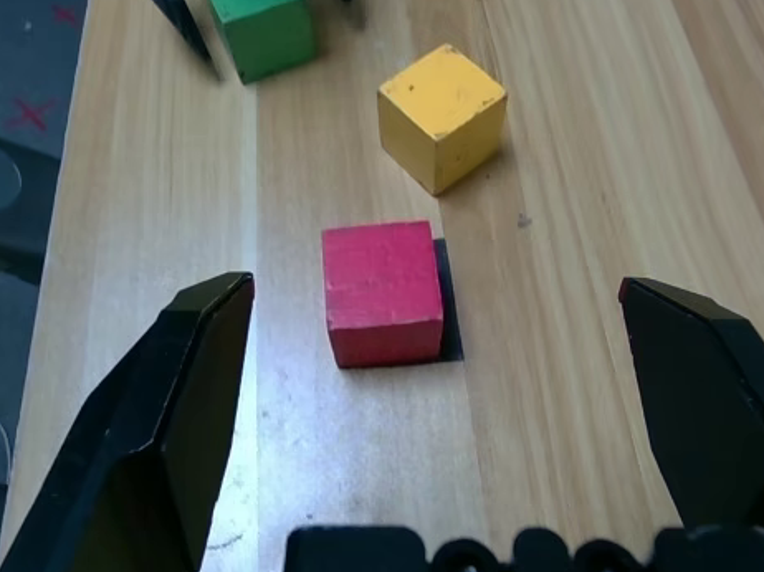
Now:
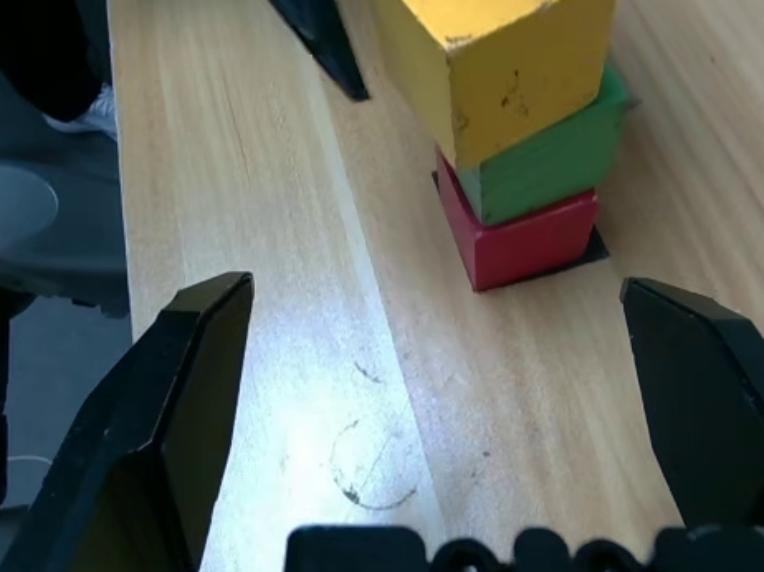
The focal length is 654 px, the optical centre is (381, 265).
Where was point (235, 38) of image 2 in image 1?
[192, 85]
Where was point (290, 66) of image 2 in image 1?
[233, 123]
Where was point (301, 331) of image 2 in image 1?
hidden
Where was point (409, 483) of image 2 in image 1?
[239, 530]
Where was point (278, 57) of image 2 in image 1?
[225, 111]
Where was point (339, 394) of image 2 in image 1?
hidden
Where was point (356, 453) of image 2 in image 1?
hidden
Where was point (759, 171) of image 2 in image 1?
[611, 308]
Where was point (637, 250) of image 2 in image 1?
[488, 359]
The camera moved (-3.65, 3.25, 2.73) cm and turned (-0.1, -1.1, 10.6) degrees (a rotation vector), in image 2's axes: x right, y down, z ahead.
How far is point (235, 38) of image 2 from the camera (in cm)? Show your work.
Same point in image 1: (192, 85)
Lens distortion: small
Without the rotation = (192, 85) rotated by (0.1, 1.1, -10.6) degrees = (176, 121)
Shift in y = 121 − 38 = 83 px
Pixels from centre = 121 − 265 = -144 px
Depth = (focal length × move down − pixels from centre × move ahead) ÷ shift = (654 × 3.25 − (-144) × 2.73) ÷ 83 = (2125.5 − (-393.12)) ÷ 83 = 2518.62 ÷ 83 = 30.3 cm
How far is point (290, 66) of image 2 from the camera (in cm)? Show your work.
Same point in image 1: (233, 123)
Lens distortion: small
Without the rotation = (233, 123) rotated by (0.1, 1.1, -10.6) degrees = (222, 151)
Shift in y = 151 − 66 = 85 px
Pixels from centre = 151 − 265 = -114 px
Depth = (focal length × move down − pixels from centre × move ahead) ÷ shift = (654 × 3.25 − (-114) × 2.73) ÷ 85 = (2125.5 − (-311.22)) ÷ 85 = 2436.72 ÷ 85 = 28.7 cm
